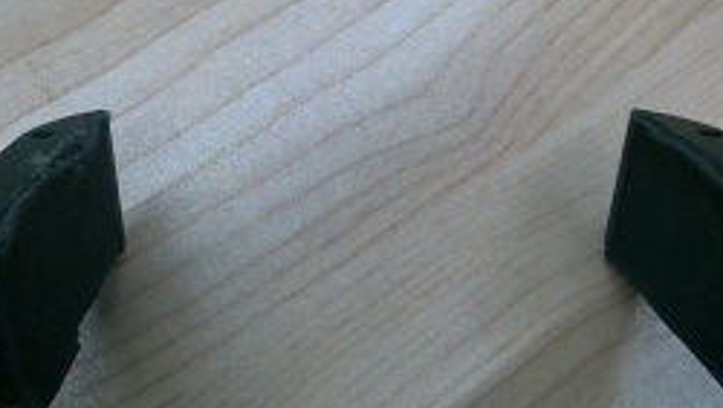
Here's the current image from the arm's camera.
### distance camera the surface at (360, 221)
~0.103 meters

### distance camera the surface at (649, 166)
~0.085 meters

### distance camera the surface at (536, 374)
~0.096 meters

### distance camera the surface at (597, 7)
~0.121 meters

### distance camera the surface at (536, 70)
~0.115 meters

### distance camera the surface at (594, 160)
~0.110 meters

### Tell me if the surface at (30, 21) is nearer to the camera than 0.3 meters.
yes

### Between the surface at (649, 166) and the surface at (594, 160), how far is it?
~0.024 meters

